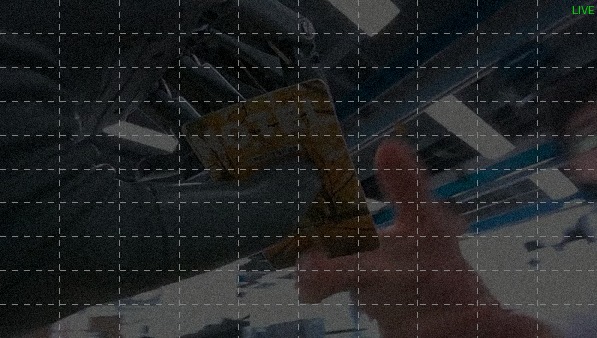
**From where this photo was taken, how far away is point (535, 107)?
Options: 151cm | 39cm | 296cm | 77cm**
151cm

